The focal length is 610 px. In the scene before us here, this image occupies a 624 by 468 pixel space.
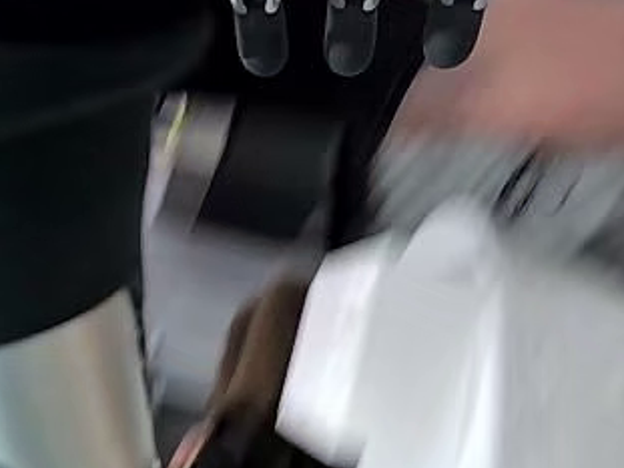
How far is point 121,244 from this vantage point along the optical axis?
7.9cm

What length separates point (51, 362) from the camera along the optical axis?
0.263 feet

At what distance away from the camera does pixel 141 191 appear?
8.0 cm

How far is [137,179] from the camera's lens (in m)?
0.08

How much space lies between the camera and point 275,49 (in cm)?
17.6

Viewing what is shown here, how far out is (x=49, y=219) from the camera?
69 millimetres

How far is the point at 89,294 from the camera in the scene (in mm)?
80

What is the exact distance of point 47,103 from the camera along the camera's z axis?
0.06 m

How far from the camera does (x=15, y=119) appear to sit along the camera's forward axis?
0.188 feet
